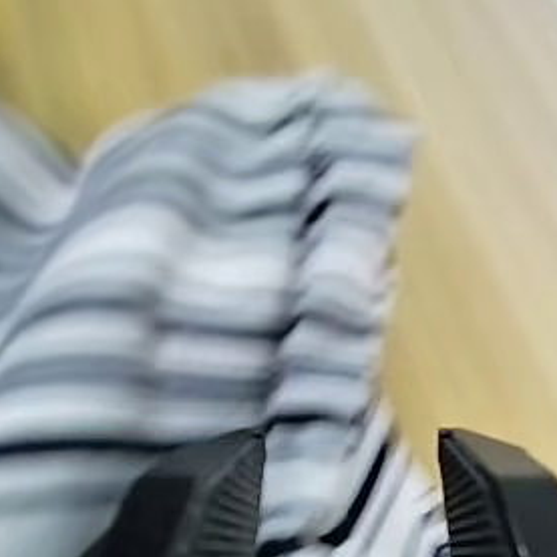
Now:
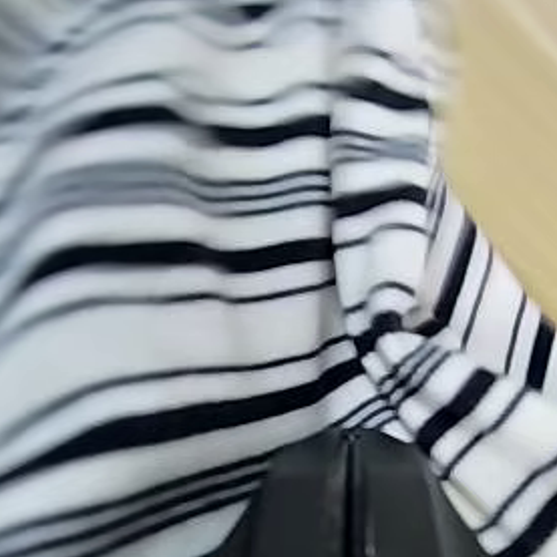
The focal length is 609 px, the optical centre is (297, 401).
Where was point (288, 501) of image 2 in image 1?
on the gripper
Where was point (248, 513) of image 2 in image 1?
on the gripper
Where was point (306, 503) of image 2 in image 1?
on the gripper
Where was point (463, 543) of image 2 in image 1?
on the gripper
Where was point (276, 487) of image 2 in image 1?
on the gripper
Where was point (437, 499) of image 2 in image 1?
on the gripper
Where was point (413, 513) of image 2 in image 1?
on the gripper
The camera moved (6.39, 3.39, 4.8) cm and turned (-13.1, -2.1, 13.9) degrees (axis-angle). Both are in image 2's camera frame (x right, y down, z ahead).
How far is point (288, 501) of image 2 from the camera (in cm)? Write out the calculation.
Same point in image 1: it moves with the camera, so can't triangulate
Depth ≈ 7.2 cm
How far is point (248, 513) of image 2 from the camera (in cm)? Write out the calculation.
Same point in image 1: it moves with the camera, so can't triangulate
Depth ≈ 7.3 cm
